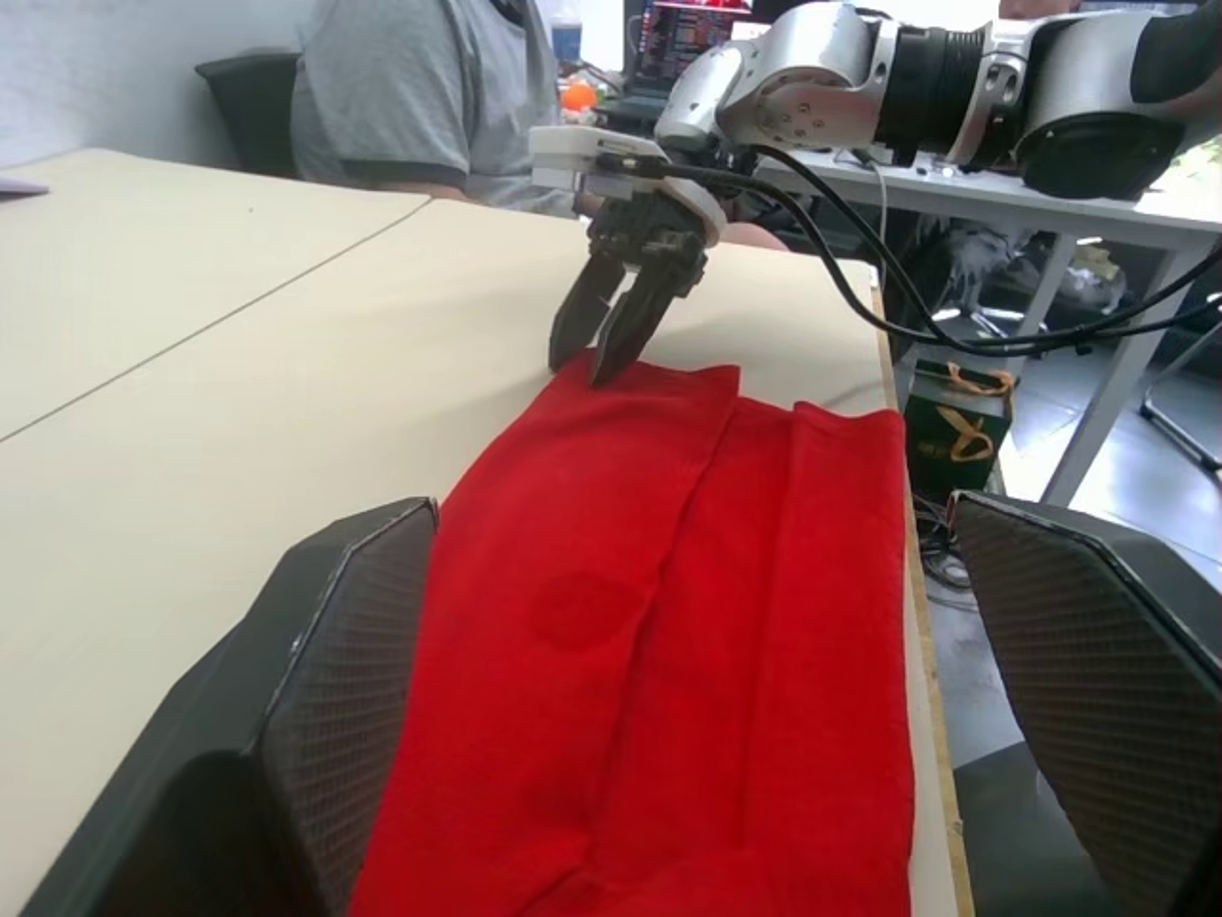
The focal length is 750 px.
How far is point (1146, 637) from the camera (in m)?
0.065
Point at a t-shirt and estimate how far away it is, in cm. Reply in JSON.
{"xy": [417, 90], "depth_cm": 85.4}
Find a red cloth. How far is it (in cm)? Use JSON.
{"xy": [659, 711], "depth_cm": 22.3}
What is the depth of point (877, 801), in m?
0.201
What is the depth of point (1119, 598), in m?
0.068
